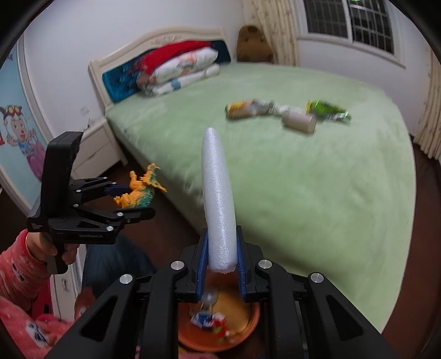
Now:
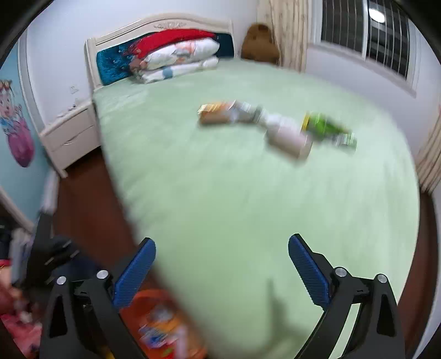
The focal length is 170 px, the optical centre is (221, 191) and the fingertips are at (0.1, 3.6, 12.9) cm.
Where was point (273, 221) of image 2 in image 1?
[300, 170]
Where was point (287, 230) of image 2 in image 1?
[311, 173]
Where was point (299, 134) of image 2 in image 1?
[305, 115]
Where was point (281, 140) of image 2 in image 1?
[293, 121]
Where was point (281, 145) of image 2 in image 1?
[294, 125]
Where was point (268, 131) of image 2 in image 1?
[282, 117]
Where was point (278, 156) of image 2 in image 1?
[293, 132]
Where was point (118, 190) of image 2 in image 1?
[172, 175]
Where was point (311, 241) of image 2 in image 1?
[327, 179]
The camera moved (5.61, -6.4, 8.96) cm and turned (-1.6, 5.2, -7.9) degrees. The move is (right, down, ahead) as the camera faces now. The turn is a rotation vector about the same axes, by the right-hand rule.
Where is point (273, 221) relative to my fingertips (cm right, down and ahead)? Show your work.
Same point in image 1: (300, 170)
Lens distortion: too large to triangulate
Depth by eye ≈ 19.0 cm
Right of the camera ≈ 6.0 cm
Down from the camera ≈ 3.5 cm
From the fingertips = (right, down, depth) − fingertips = (6.0, 3.5, 19.0) − (0.1, 3.6, 12.9) = (5.9, -0.1, 6.1) cm
Between the fingers? no
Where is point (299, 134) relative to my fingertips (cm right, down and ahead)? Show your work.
Same point in image 1: (305, 115)
Lens distortion: too large to triangulate
Depth by eye ≈ 25.9 cm
Right of the camera ≈ 13.3 cm
Down from the camera ≈ -9.9 cm
From the fingertips = (right, down, depth) − fingertips = (13.3, -9.9, 25.9) − (0.1, 3.6, 12.9) = (13.2, -13.5, 13.0) cm
Between the fingers? no
